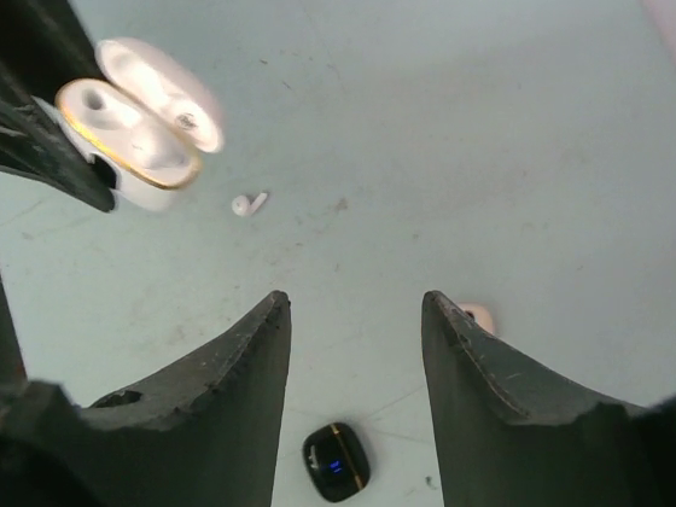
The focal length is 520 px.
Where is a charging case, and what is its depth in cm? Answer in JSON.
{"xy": [140, 118], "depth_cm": 18.4}
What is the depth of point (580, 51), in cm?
56.7
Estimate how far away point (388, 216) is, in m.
0.464
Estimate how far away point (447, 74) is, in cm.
51.9
